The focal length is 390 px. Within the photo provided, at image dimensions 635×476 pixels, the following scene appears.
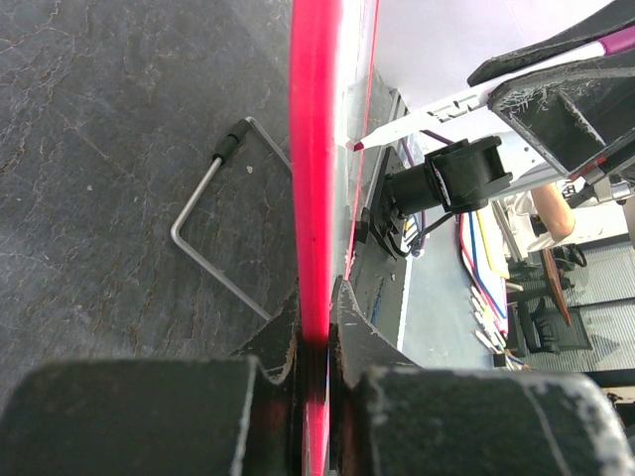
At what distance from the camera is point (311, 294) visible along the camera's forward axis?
81 mm

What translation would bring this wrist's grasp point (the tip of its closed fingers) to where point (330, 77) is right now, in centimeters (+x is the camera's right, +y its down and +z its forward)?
(0.3, -4.1, -9.7)

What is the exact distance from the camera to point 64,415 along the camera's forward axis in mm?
31

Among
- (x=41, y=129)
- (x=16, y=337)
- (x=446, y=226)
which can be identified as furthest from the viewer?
(x=446, y=226)

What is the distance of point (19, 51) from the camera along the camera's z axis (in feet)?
0.64

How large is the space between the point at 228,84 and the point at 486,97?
22.9 centimetres

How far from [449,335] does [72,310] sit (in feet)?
1.83

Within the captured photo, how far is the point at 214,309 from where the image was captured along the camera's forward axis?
0.26 meters

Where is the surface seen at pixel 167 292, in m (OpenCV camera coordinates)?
(-0.093, 0.031, 0.230)

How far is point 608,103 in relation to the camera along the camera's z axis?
0.19 m

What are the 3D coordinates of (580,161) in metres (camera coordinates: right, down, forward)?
(0.140, -0.042, 0.209)

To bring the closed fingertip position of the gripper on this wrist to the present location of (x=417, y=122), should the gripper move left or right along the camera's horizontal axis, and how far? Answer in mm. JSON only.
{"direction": "right", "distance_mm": 45}

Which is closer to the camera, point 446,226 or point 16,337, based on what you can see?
point 16,337

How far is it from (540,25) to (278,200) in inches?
22.09

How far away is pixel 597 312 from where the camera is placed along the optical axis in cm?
405.6

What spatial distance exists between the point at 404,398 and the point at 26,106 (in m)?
0.23

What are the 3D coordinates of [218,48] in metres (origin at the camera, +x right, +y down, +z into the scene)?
(-0.090, -0.164, 0.332)

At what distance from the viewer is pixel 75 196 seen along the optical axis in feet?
0.66

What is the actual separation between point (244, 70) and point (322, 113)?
1.104 feet

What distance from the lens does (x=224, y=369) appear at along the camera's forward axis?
0.04 metres

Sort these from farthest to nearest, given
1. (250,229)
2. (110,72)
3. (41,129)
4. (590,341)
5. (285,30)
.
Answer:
(590,341) > (285,30) > (250,229) > (110,72) > (41,129)

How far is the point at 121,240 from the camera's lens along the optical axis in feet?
0.70

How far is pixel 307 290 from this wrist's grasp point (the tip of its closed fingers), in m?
0.07

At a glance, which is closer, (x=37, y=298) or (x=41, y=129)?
(x=37, y=298)

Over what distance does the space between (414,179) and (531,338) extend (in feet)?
12.53

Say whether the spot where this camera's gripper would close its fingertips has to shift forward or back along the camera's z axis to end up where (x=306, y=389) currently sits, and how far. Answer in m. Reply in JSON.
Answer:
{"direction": "back", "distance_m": 0.050}

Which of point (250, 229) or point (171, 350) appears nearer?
point (171, 350)
